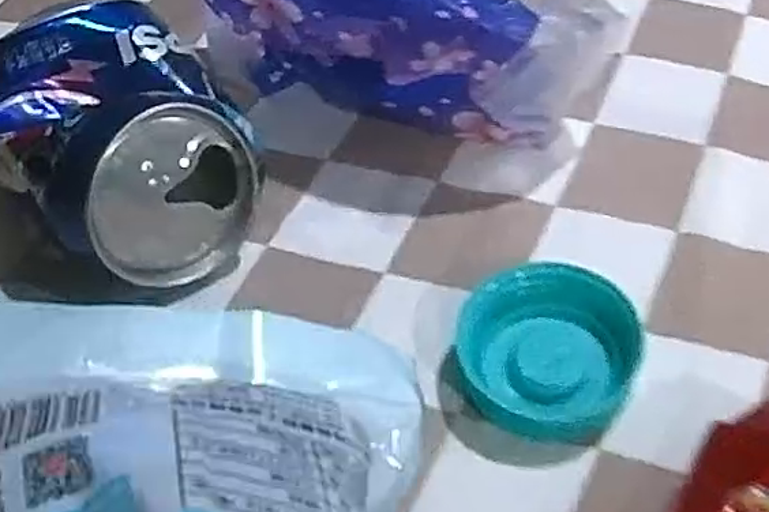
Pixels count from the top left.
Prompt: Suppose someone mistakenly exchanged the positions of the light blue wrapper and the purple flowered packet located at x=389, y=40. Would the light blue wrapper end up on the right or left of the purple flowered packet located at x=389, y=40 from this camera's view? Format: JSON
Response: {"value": "right"}

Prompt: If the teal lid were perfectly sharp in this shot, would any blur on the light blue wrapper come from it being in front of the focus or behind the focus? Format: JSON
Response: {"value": "in front of the focus"}

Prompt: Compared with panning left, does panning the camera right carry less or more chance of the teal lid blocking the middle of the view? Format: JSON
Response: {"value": "more"}

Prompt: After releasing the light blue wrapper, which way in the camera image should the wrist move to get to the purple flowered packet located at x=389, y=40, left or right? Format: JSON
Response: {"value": "right"}

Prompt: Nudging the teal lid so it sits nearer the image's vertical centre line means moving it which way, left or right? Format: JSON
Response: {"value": "left"}

